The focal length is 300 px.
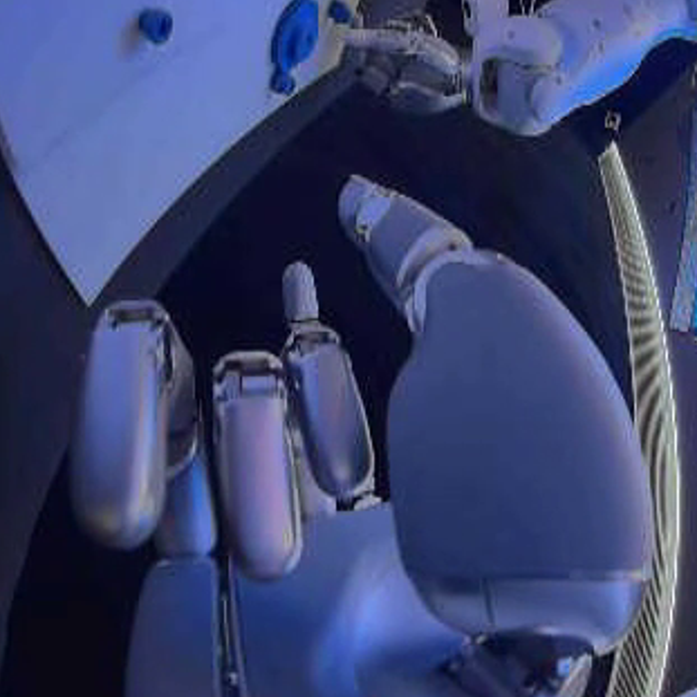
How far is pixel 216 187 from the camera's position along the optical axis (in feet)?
0.948

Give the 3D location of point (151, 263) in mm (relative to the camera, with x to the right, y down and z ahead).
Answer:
(-188, -62, 251)

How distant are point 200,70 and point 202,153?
0.237 ft

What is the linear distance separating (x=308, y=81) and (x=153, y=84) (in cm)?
24.8

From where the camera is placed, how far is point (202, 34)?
140mm

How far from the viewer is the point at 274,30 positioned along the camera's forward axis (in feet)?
0.663

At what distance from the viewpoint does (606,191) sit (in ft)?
5.255

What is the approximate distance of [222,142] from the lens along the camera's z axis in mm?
247

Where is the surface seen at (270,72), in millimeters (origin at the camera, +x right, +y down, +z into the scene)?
(-81, -211, 241)

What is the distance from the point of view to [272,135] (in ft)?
1.118

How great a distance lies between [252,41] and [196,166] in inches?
3.83

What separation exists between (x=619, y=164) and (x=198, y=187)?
2.819 m

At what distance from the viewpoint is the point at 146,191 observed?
0.186 metres

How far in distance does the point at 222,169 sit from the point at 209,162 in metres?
0.034

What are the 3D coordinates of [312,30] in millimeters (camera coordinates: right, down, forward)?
(-41, -240, 225)

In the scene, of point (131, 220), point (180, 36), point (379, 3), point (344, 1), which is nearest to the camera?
point (180, 36)

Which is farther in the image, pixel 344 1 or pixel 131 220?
pixel 344 1

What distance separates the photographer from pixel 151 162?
0.570ft

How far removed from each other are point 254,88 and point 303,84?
111 millimetres

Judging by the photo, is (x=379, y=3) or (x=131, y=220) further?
(x=379, y=3)

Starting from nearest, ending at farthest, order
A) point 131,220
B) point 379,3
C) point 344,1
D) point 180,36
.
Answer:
point 180,36 → point 131,220 → point 344,1 → point 379,3

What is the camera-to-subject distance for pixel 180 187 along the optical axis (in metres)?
0.224
